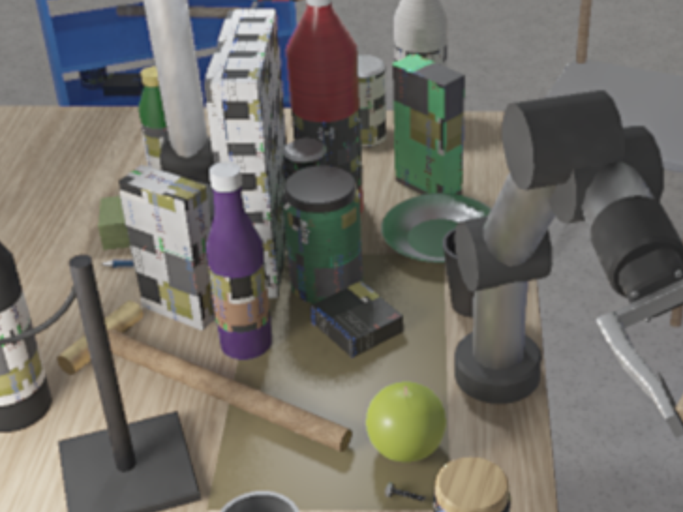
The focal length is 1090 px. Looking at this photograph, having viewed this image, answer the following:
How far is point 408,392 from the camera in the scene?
106.5cm

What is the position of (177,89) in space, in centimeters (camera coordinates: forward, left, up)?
(127.7, 19.0, 19.5)

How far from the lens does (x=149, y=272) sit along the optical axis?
1.270 meters

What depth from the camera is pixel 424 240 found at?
1390mm

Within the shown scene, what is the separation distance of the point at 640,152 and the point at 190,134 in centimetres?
62.3

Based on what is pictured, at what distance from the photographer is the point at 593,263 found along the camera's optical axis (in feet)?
9.200

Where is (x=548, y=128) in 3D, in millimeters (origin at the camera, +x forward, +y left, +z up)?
(840, -162, 100)

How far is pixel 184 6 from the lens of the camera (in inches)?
48.27

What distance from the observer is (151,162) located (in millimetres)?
1495

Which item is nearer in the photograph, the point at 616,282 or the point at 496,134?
the point at 616,282

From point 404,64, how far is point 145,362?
0.509 m

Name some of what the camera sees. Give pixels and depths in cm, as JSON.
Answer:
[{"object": "box", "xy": [428, 126], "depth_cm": 141.1}]

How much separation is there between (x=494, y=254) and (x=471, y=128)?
618 mm

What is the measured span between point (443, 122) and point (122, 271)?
44.4 cm

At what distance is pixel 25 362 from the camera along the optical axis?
1122mm

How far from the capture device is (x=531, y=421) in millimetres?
1127
